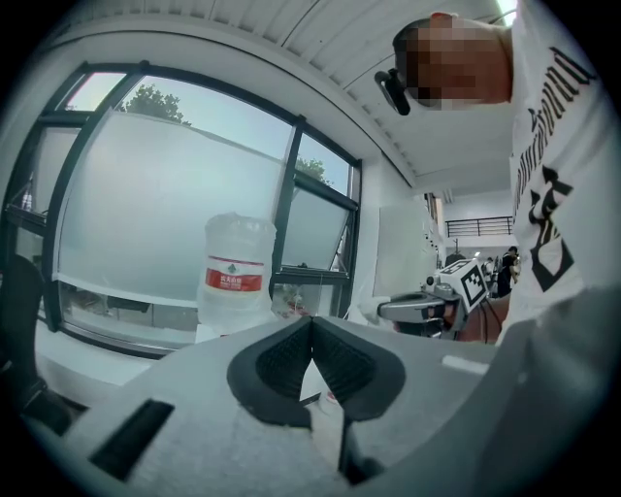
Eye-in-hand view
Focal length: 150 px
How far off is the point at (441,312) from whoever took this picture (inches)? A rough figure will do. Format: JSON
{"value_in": 7}
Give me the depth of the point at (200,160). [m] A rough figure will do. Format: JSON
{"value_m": 0.79}
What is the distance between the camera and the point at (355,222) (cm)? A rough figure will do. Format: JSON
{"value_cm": 159}
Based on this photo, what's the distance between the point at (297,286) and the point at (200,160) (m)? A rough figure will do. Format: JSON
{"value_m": 1.35}
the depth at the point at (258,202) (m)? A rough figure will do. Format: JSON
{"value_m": 1.05}
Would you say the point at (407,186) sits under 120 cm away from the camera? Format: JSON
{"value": false}
